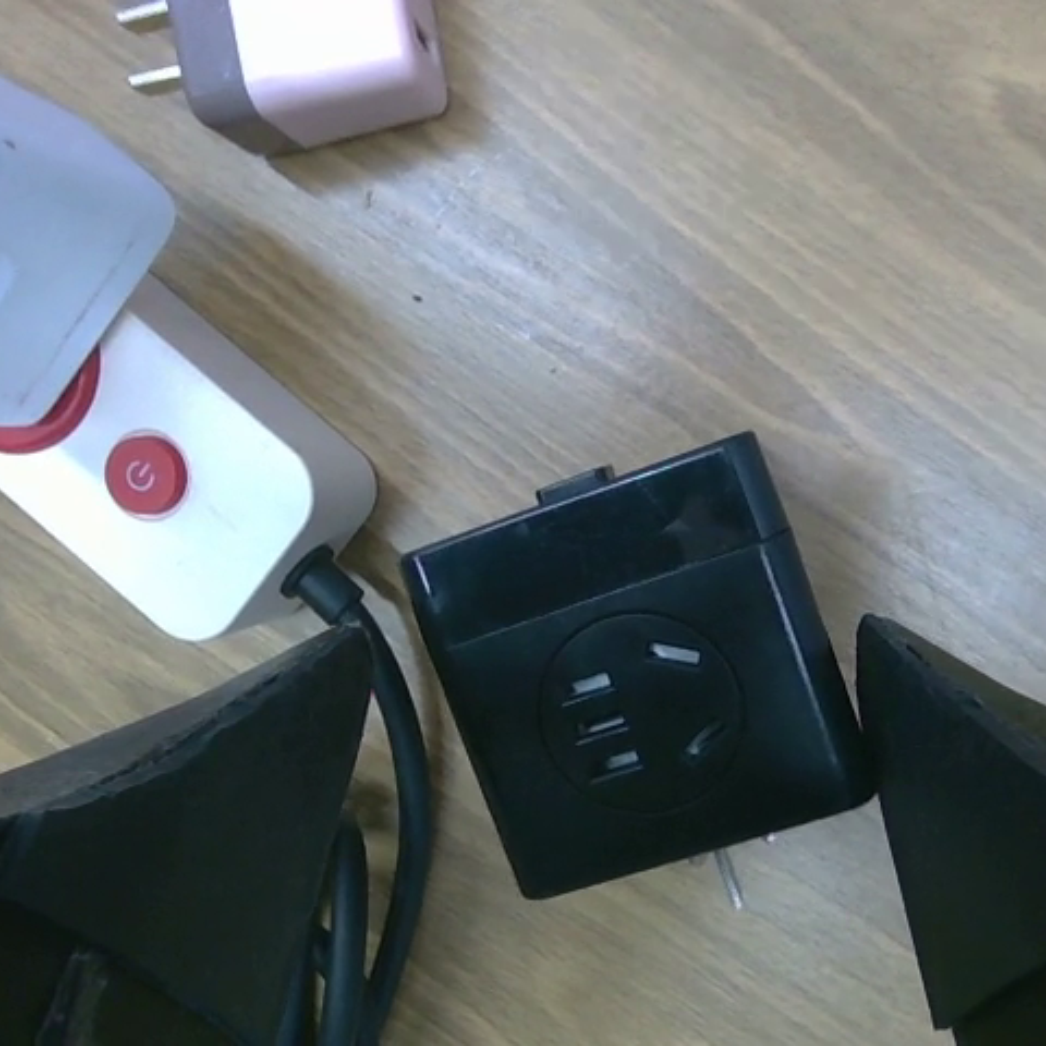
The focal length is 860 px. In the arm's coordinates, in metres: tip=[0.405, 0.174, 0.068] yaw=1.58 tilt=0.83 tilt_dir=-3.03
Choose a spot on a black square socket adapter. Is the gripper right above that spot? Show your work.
Black square socket adapter: pixel (624, 633)
Spot straight below the gripper: (610, 640)
Gap right in the picture ≈ 0.005 m
Gap up in the picture ≈ 0.005 m
Picture right, in the arm's axes = (cos(yaw), sin(yaw)) = (cos(1.58), sin(1.58)) = (-0.009, 1.000)
Picture up, in the arm's axes = (-sin(yaw), cos(yaw)) = (-1.000, -0.009)
Move = gap right × picture right + gap up × picture up = 0.005 × (-0.009, 1.000) + 0.005 × (-1.000, -0.009) = (-0.005, 0.005) m
Target = tip + move = (0.405, 0.174) + (-0.005, 0.005) = (0.400, 0.179) m
Distance to move = √((-0.005)² + 0.005²) = 0.007 m
Lined up (within 0.02 m)? 0.007 < 0.02, so yes
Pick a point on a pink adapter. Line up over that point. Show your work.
Pink adapter: pixel (280, 75)
Spot straight below the gripper: (610, 640)
Gap right in the picture ≈ -0.061 m
Gap up in the picture ≈ 0.104 m
Picture right, in the arm's axes = (cos(yaw), sin(yaw)) = (cos(1.58), sin(1.58)) = (-0.009, 1.000)
Picture up, in the arm's axes = (-sin(yaw), cos(yaw)) = (-1.000, -0.009)
Move = gap right × picture right + gap up × picture up = -0.061 × (-0.009, 1.000) + 0.104 × (-1.000, -0.009) = (-0.103, -0.062) m
Target = tip + move = (0.405, 0.174) + (-0.103, -0.062) = (0.302, 0.112) m
Distance to move = √((-0.103)² + (-0.062)²) = 0.120 m
Lined up already (within 0.02 m)? 0.120 ≥ 0.02, so no
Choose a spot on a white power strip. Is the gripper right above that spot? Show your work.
White power strip: pixel (188, 478)
Spot straight below the gripper: (610, 640)
Gap right in the picture ≈ -0.083 m
Gap up in the picture ≈ 0.030 m
Picture right, in the arm's axes = (cos(yaw), sin(yaw)) = (cos(1.58), sin(1.58)) = (-0.009, 1.000)
Picture up, in the arm's axes = (-sin(yaw), cos(yaw)) = (-1.000, -0.009)
Move = gap right × picture right + gap up × picture up = -0.083 × (-0.009, 1.000) + 0.030 × (-1.000, -0.009) = (-0.029, -0.083) m
Target = tip + move = (0.405, 0.174) + (-0.029, -0.083) = (0.376, 0.091) m
Distance to move = √((-0.029)² + (-0.083)²) = 0.088 m
Lined up (within 0.02 m)? 0.088 ≥ 0.02, so no
